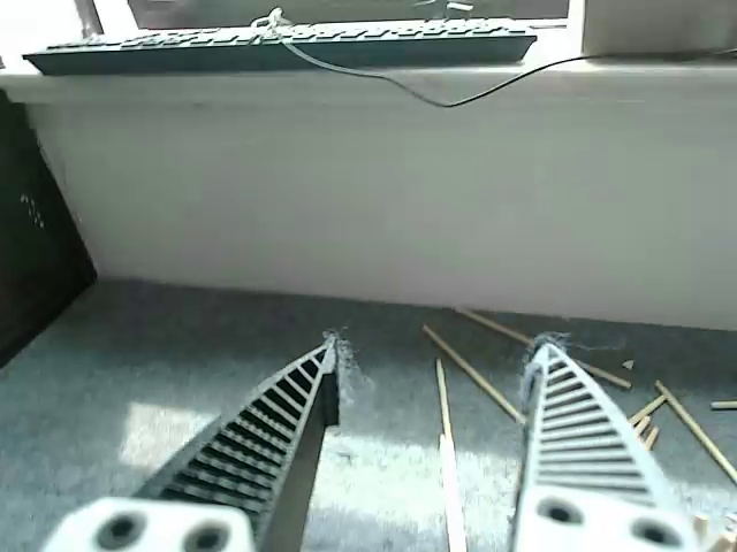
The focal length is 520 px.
What depth would a depth sensor at the camera report for point (647, 64)?
Answer: 39.5 cm.
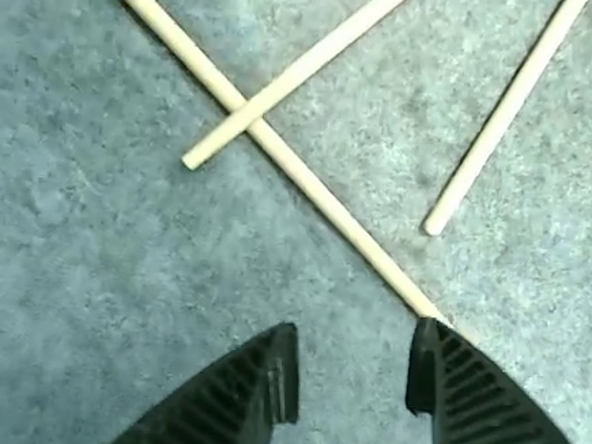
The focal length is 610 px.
What depth would a depth sensor at the camera report for the chopsticks at (355, 27)?
Answer: 18.0 cm.
